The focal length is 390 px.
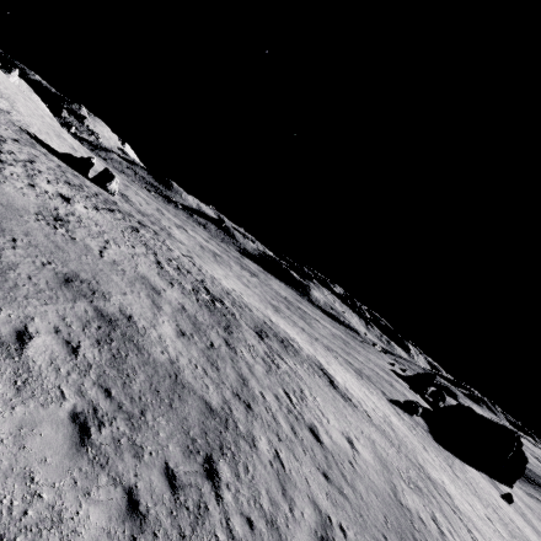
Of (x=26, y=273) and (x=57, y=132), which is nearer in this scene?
(x=26, y=273)

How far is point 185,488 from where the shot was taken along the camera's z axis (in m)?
8.05

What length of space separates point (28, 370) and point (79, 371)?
1.15 m

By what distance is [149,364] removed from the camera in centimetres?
1104

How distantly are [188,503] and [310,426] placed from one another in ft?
27.4

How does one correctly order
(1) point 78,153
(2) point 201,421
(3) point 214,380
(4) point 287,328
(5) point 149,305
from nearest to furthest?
(2) point 201,421 → (3) point 214,380 → (5) point 149,305 → (4) point 287,328 → (1) point 78,153

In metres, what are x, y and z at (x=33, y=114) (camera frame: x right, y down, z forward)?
(-31.68, -20.97, 56.85)

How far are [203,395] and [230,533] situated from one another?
4.13 metres

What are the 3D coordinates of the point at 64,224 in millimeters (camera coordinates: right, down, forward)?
(-8356, -1862, 17080)

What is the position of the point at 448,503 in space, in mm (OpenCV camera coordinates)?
(9867, 12905, 20748)

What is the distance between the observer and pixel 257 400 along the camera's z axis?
13948mm

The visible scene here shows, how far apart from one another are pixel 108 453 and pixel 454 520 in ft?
61.1

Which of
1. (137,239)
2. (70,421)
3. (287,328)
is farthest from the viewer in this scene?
(287,328)

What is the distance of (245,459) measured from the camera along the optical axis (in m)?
10.2

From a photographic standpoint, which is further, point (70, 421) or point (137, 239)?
point (137, 239)

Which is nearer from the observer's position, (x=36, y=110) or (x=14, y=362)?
(x=14, y=362)

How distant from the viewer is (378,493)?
14258 millimetres

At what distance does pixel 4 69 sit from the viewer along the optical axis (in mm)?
68945

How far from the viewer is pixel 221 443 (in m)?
10.1

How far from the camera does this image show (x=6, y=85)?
57275mm

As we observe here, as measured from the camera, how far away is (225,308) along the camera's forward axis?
23.4 m

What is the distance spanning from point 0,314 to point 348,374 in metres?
31.5

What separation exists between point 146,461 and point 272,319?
1009 inches
